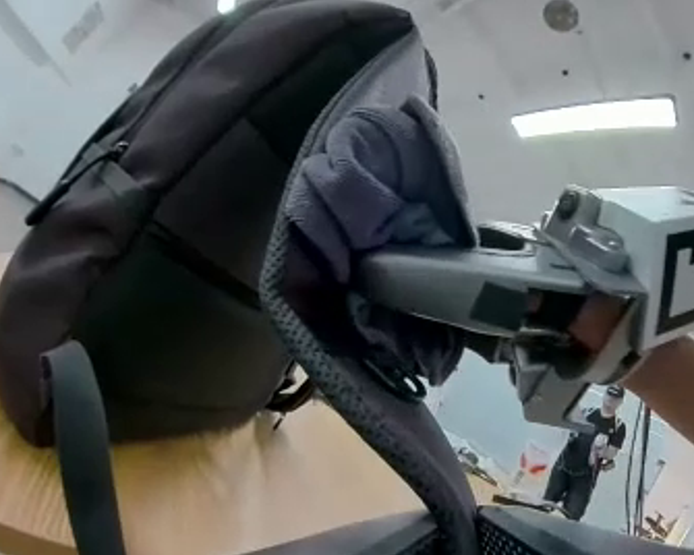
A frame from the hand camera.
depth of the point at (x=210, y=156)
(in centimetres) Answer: 19.8 centimetres
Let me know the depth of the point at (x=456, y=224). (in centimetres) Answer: 14.3 centimetres
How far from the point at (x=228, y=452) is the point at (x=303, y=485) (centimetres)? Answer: 8.6 centimetres
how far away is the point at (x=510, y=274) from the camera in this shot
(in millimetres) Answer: 120 millimetres
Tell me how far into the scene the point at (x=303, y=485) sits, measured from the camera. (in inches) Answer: 11.9 inches
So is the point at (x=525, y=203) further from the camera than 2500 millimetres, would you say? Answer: Yes
